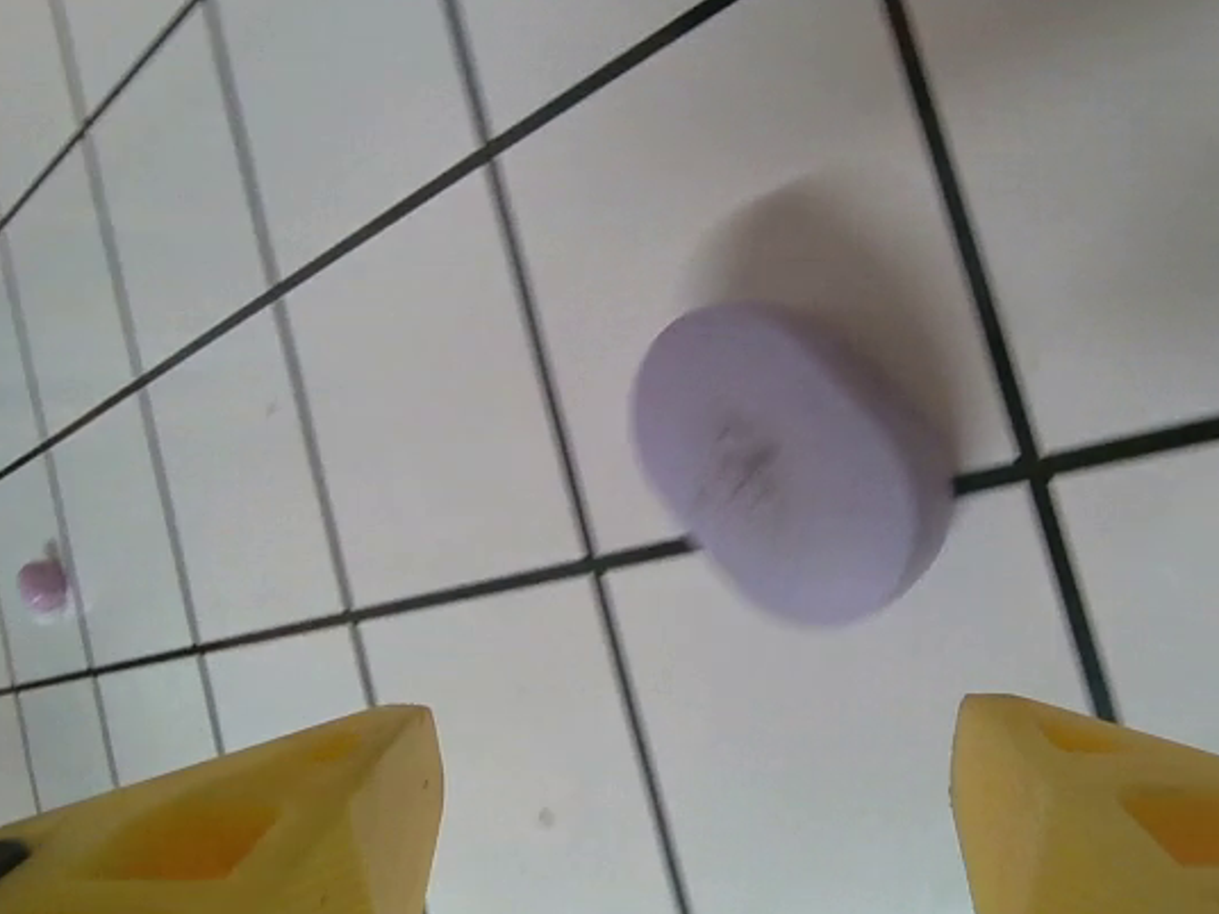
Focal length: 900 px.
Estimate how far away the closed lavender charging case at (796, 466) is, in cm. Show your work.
True size ≈ 5.9 cm
Edge pixels: (661, 331), (912, 582)
Apparent size = √((912 − 661)² + (582 − 331)²) = 355 px
Depth = focal length × true size / apparent size = 900 × 5.9 / 355 = 15.0 cm
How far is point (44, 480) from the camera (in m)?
0.392
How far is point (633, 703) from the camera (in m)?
0.201
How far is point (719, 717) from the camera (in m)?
0.188
